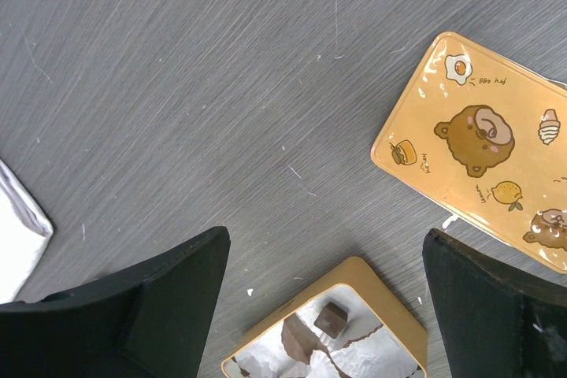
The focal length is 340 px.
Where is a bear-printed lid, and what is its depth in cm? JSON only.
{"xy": [518, 153], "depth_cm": 25.4}
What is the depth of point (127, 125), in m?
0.37
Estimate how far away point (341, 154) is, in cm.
30.7
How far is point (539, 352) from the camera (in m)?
0.07
